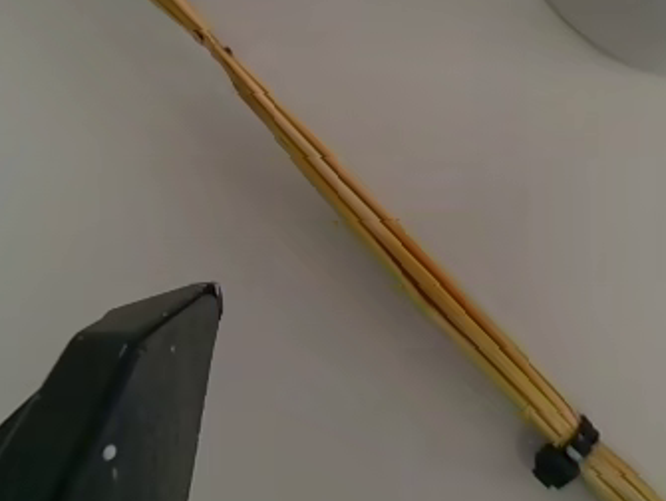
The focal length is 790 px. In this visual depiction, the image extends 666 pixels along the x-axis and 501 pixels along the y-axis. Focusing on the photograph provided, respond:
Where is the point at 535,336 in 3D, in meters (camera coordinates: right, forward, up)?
(0.045, 0.170, -0.019)

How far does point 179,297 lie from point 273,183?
0.07 meters

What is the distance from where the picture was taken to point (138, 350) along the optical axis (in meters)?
0.07

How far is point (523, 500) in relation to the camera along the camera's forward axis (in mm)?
167

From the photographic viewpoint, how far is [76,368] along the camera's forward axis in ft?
0.24

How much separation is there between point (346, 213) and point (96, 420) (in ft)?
0.33

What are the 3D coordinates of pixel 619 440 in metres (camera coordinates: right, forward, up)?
(0.063, 0.168, -0.042)

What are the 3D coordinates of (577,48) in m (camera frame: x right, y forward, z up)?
(0.057, 0.180, 0.047)

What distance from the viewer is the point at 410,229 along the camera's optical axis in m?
0.17

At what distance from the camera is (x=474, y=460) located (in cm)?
16.7

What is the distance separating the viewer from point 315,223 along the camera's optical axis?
6.58 inches

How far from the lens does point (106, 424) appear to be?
67mm

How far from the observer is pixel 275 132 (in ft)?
0.54

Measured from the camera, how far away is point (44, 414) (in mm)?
68
